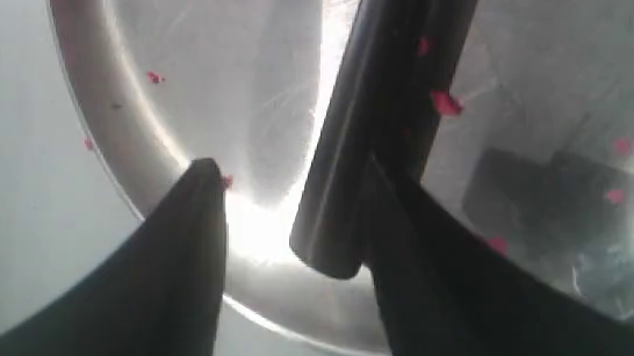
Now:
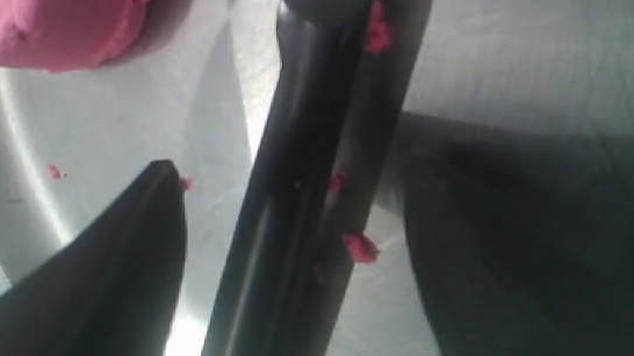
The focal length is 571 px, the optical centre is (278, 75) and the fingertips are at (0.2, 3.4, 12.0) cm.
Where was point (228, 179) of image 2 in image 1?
[309, 66]
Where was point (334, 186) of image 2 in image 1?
[423, 49]
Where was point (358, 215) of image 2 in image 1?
[445, 70]
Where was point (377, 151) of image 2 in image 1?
[465, 9]
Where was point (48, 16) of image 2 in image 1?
out of view
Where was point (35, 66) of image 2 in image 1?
out of view
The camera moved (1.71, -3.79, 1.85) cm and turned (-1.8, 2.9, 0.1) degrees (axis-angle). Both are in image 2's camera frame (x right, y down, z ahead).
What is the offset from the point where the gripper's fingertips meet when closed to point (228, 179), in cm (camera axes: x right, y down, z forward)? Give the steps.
Match in image 1: (309, 66)
Lens distortion: small
Corrected for the turn = (309, 66) rotated by (1.8, -2.9, -0.1) degrees = (280, 48)
Shift in y = 48 - 179 = -131 px
Pixels from centre = 48 - 75 = -27 px
Depth = (focal length * move down - pixels from centre * move ahead) / shift = (571 * (-3.79) - (-27) * 1.85) / (-131) = (-2164.09 - (-49.95)) / (-131) = -2114.14 / (-131) = 16.1 cm
Right of the camera = (x - centre x) * depth / focal length = (228 - 278) * 16.1 / 571 = -1.4 cm
Down from the camera = (y - centre y) * depth / focal length = (179 - 75) * 16.1 / 571 = 2.9 cm
From the fingertips = (right, down, depth) - fingertips = (-1.4, 2.9, 16.1) - (0.2, 3.4, 12.0) = (-1.6, -0.5, 4.1) cm
Between the fingers? no
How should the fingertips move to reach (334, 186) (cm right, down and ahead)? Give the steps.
Match in image 1: (423, 49)
Lens distortion: small
Corrected for the turn = (423, 49) rotated by (1.8, -2.9, -0.1) degrees = (393, 31)
Shift in y = 31 - 186 = -155 px
Pixels from centre = 31 - 75 = -44 px
Depth = (focal length * move down - pixels from centre * move ahead) / shift = (571 * (-3.79) - (-44) * 1.85) / (-155) = (-2164.09 - (-81.4)) / (-155) = -2082.69 / (-155) = 13.4 cm
Right of the camera = (x - centre x) * depth / focal length = (334 - 278) * 13.4 / 571 = 1.3 cm
Down from the camera = (y - centre y) * depth / focal length = (186 - 75) * 13.4 / 571 = 2.6 cm
From the fingertips = (right, down, depth) - fingertips = (1.3, 2.6, 13.4) - (0.2, 3.4, 12.0) = (1.1, -0.8, 1.4) cm
Between the fingers? no
